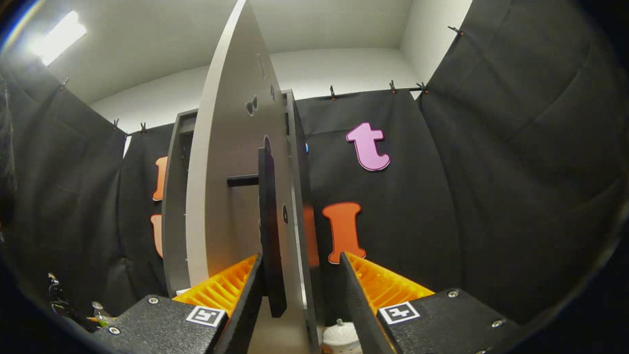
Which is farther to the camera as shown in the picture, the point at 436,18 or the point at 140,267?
the point at 436,18

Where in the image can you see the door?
(229,177)

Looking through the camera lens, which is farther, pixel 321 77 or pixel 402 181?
pixel 321 77

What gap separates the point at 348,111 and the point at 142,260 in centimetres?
155.1

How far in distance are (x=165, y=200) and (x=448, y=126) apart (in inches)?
48.63

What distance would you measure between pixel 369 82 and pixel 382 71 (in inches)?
11.12

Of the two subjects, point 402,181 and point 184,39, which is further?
point 184,39

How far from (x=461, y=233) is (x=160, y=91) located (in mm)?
2937

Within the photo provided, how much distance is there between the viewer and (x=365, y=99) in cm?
118.8

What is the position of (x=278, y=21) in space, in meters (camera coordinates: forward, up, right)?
(1.645, 1.758, -0.341)

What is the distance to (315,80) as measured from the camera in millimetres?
1971

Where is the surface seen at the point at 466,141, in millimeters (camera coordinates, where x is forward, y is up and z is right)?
(813, 160, 698)

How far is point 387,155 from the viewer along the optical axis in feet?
3.43

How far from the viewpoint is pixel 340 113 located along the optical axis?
1164 mm

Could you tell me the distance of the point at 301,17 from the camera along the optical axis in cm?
162.8

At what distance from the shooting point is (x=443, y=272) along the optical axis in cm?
78.3

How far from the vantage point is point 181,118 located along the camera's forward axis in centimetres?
74.3

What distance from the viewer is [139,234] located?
0.93 metres
